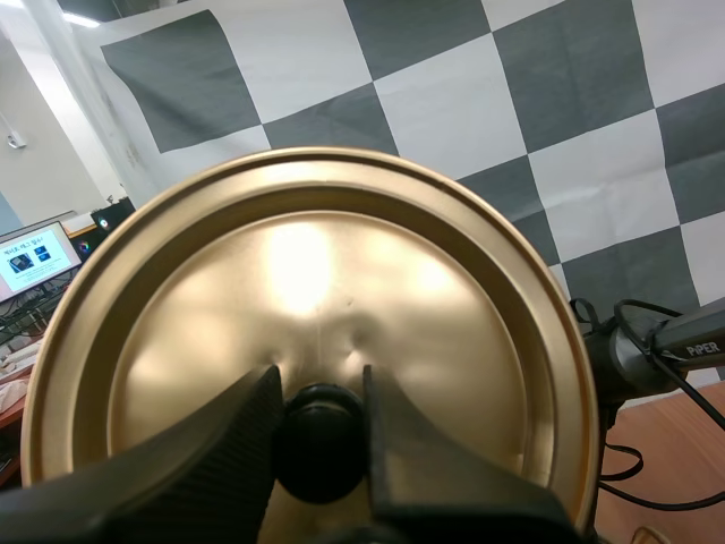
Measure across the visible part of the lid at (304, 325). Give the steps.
Real size ≈ 16.6 cm
Edges: (60, 306), (582, 347)
Size in the image = √((582 - 60)² + (347 - 306)²) = 524 px
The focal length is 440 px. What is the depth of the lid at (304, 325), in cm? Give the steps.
Depth = focal length × real size / size in the image = 440 × 16.6 / 524 = 13.9 cm
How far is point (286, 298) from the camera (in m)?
0.145
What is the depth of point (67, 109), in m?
3.757
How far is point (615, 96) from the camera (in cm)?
53.1
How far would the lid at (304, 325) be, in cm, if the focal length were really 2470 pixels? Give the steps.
Depth = focal length × real size / size in the image = 2470 × 16.6 / 524 = 78.2 cm
